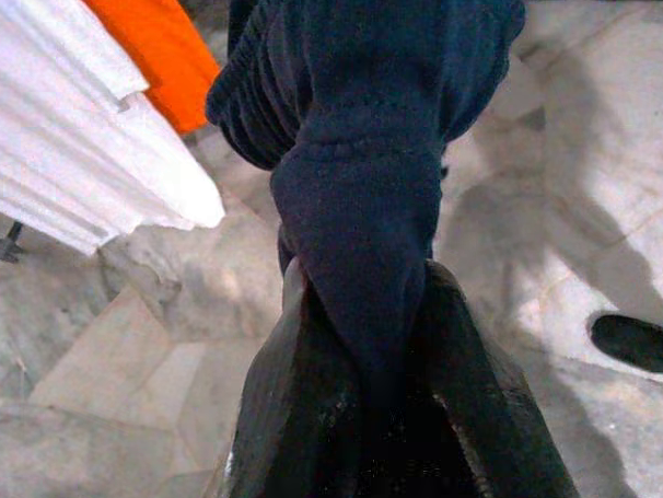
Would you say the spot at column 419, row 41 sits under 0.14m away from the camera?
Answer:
Yep
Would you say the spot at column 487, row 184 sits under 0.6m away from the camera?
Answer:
Nope
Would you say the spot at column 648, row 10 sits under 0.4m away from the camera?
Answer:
Nope
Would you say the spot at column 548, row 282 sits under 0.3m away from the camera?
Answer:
Nope
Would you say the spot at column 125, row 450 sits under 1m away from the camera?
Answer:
Yep
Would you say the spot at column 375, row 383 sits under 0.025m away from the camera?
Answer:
Nope
